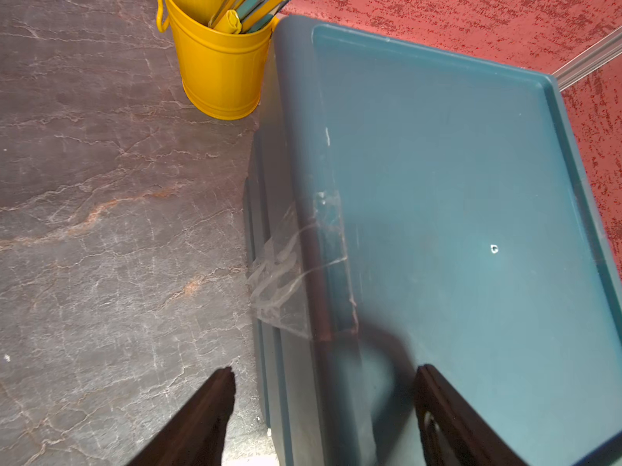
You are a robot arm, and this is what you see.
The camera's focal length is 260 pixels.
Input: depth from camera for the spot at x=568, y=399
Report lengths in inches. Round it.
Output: I'd estimate 5 in.
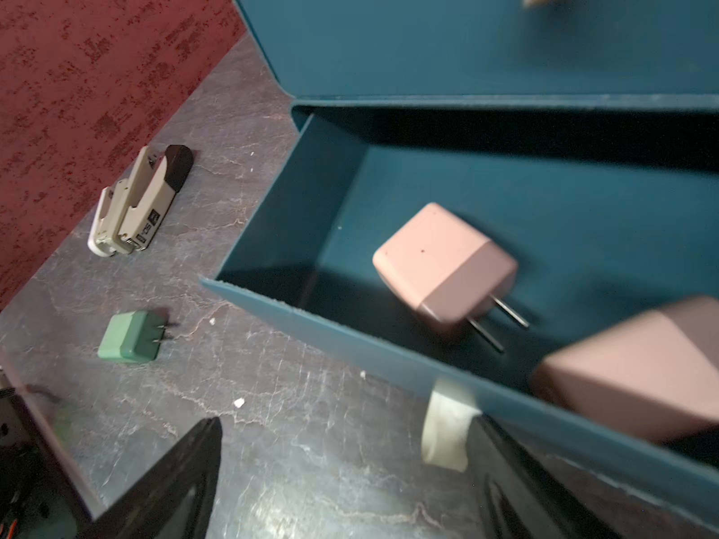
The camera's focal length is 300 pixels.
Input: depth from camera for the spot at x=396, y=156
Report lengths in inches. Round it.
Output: I'd estimate 7 in.
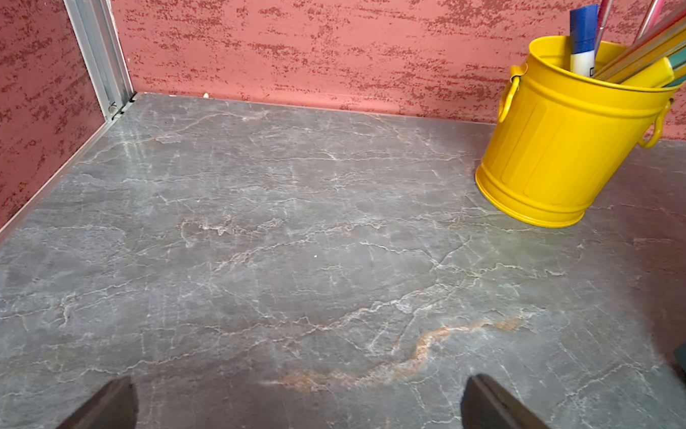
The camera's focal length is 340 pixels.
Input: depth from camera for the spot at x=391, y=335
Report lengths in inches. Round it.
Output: I'd estimate 9 in.
